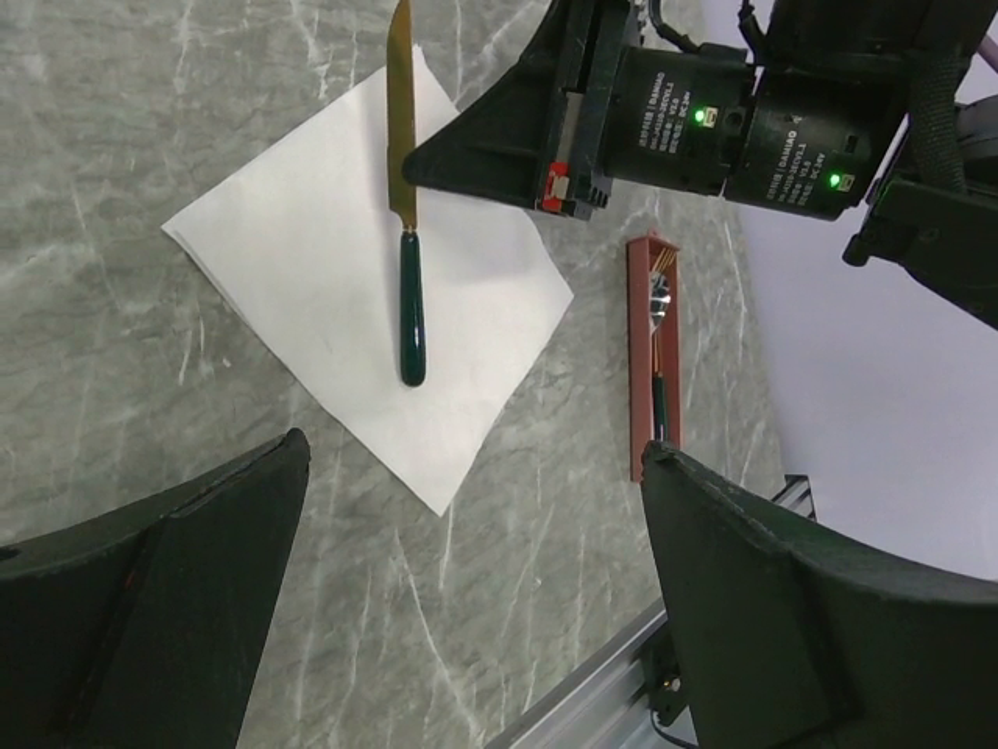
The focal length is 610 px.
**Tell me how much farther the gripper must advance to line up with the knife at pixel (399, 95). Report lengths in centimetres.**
roughly 27.0 cm

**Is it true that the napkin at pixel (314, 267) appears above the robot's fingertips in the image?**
yes

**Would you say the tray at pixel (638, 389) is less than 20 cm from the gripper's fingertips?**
no

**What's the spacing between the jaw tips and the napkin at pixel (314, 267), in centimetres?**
roughly 20.2 cm

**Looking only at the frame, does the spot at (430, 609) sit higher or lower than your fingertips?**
lower

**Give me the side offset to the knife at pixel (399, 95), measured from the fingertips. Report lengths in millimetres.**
left: 54 mm

